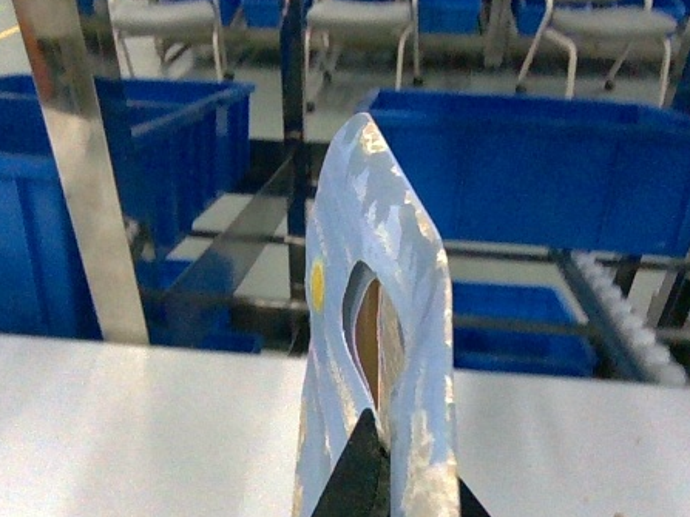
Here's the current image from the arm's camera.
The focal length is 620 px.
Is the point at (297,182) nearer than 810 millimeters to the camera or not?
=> No
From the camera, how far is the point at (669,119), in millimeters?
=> I'd say 929 millimeters.
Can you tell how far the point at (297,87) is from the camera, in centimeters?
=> It's roughly 108.3 centimeters from the lens.
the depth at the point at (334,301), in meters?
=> It's about 0.132 meters away.
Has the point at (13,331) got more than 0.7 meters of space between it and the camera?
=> No
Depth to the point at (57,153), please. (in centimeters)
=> About 38.5 centimeters.
